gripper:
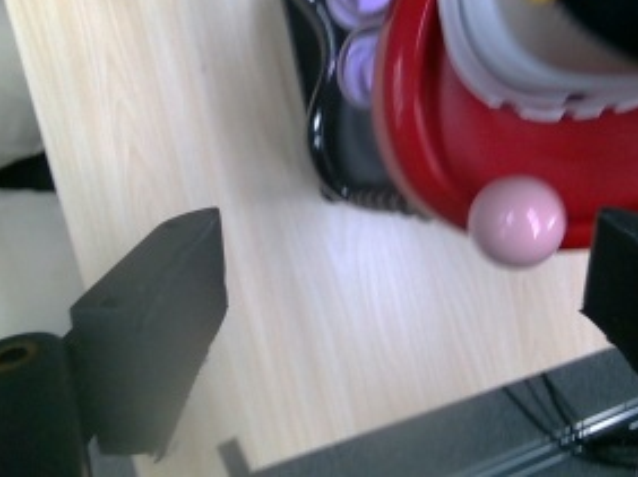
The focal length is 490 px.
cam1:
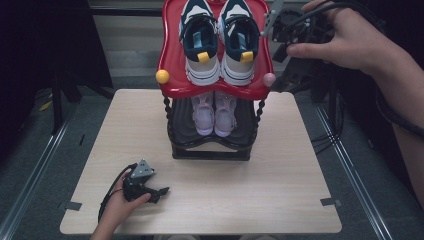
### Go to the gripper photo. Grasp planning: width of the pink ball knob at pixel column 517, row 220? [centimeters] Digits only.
3.0

